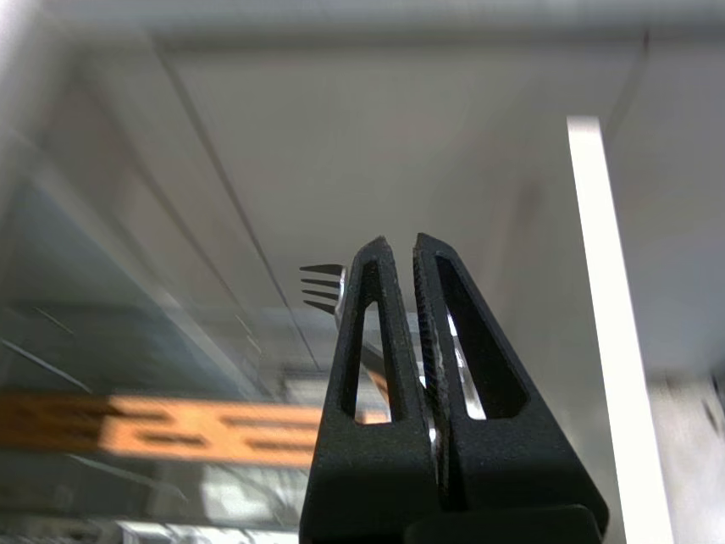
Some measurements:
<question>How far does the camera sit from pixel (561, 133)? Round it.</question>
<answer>16 in</answer>
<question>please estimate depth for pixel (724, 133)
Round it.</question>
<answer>16 in</answer>
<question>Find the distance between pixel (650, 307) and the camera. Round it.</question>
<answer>25 in</answer>
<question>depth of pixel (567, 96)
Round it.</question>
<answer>15 in</answer>
